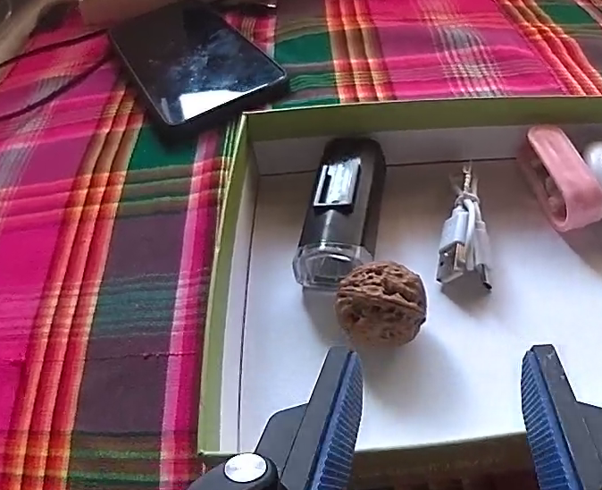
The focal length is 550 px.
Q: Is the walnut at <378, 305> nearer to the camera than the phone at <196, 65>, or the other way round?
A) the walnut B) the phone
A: A)
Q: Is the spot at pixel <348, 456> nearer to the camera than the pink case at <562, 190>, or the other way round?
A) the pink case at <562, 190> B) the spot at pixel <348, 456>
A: B)
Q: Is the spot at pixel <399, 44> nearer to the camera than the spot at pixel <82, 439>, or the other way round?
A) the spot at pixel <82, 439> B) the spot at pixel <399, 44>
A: A)
